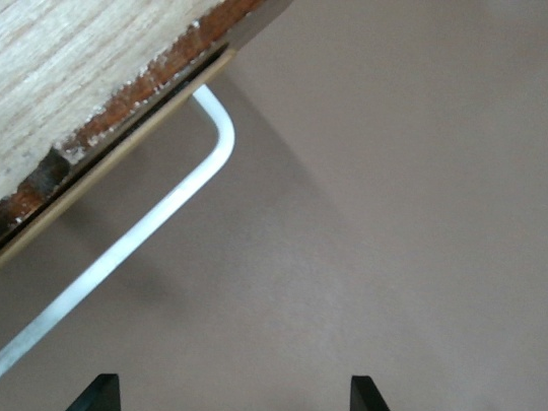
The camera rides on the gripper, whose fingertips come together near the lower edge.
you need to point at the handle located at x=135, y=238 - up or down in your camera picture? up
In which direction and by how much should the end effector translate sideways to align with the handle located at x=135, y=238? Give it in cm. Roughly is fine. Positive means right. -4
